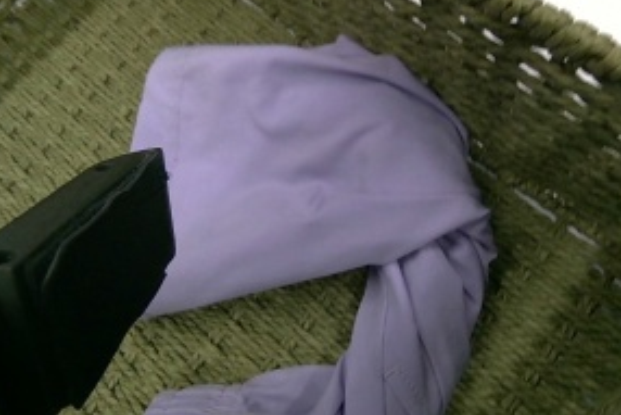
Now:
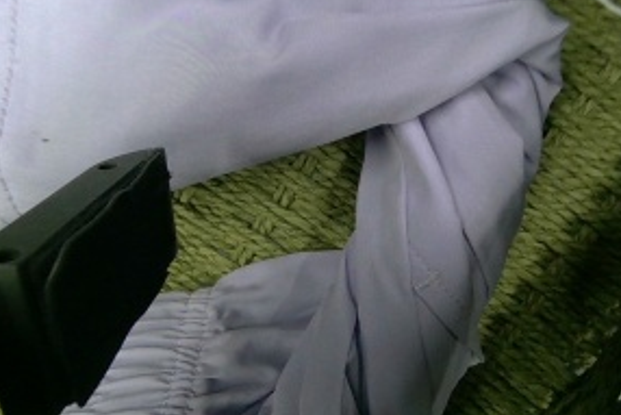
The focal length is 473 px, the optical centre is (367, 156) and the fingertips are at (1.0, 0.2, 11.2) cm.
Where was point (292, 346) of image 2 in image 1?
out of view
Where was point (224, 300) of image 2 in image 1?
[251, 392]
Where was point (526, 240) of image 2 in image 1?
[484, 375]
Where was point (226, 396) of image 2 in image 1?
out of view
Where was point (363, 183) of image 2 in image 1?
[361, 310]
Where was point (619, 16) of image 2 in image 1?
[545, 215]
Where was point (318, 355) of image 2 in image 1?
out of view
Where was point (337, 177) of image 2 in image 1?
[346, 311]
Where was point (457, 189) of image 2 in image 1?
[418, 310]
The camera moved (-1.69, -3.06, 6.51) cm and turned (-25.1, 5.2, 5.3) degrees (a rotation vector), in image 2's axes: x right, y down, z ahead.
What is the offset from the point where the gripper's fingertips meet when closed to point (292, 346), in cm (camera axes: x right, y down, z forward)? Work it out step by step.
Same point in image 1: out of view, so can't triangulate
Estimated depth ≈ 12.9 cm
Right of the camera = (x − centre x) × depth / focal length = (292 − 367) × 12.9 / 473 = -2.0 cm
Down from the camera = (y − centre y) × depth / focal length = (346 − 156) × 12.9 / 473 = 5.2 cm
Offset = (right, down, depth) − fingertips = (-2.0, 5.2, 12.9) − (1.0, 0.2, 11.2) = (-3.0, 5.0, 1.7) cm
Between the fingers? no
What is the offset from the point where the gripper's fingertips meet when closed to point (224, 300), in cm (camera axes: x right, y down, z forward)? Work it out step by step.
Same point in image 1: (251, 392)
Lens distortion: small
With the camera's turn undone = (251, 392) rotated by (25.1, -5.2, -5.3) degrees = (231, 181)
Shift in y = 181 − 300 = -119 px
Pixels from centre = 181 − 156 = 25 px
Depth = (focal length × move down − pixels from centre × move ahead) / shift = (473 × (-3.06) − 25 × 6.51) / (-119) = (-1447.38 − 162.75) / (-119) = -1610.13 / (-119) = 13.5 cm
Right of the camera = (x − centre x) × depth / focal length = (224 − 367) × 13.5 / 473 = -4.1 cm
Down from the camera = (y − centre y) × depth / focal length = (300 − 156) × 13.5 / 473 = 4.1 cm
Offset = (right, down, depth) − fingertips = (-4.1, 4.1, 13.5) − (1.0, 0.2, 11.2) = (-5.1, 3.9, 2.3) cm
Between the fingers? no
